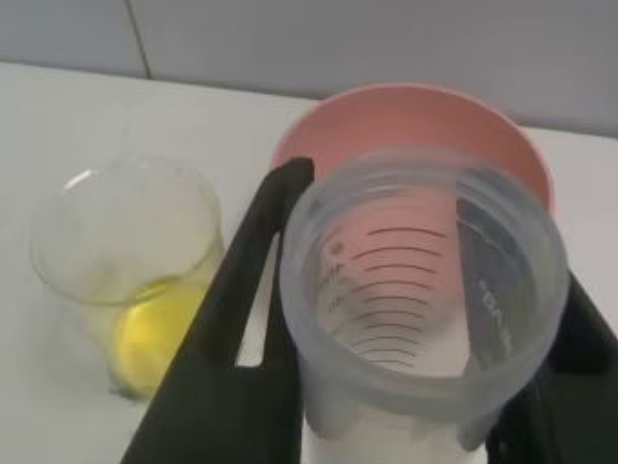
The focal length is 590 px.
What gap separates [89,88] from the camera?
469mm

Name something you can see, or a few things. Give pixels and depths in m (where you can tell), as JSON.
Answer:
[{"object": "beaker", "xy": [131, 270]}, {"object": "pink bowl", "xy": [415, 122], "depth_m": 0.365}, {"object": "empty clear test tube", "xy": [422, 304]}]

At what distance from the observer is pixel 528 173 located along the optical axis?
0.325 m

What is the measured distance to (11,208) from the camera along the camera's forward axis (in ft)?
1.306

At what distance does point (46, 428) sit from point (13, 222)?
14.5cm

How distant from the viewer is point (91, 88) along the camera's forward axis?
18.45 inches

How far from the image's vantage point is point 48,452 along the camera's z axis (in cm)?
30.5

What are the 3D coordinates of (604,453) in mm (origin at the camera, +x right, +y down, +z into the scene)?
(35, 26, 68)

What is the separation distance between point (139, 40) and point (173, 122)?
6.9 cm

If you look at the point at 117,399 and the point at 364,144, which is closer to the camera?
the point at 117,399

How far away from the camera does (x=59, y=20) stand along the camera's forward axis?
0.445m

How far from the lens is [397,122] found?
14.36 inches

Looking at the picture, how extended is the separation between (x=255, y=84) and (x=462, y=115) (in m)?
0.177

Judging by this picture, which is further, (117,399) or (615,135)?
(615,135)

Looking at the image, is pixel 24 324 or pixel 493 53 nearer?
pixel 24 324

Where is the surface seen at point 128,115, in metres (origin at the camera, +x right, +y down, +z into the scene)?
(-0.136, -0.088, 0.450)

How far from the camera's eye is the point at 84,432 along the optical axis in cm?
31.0

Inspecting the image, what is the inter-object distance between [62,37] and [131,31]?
6.0cm
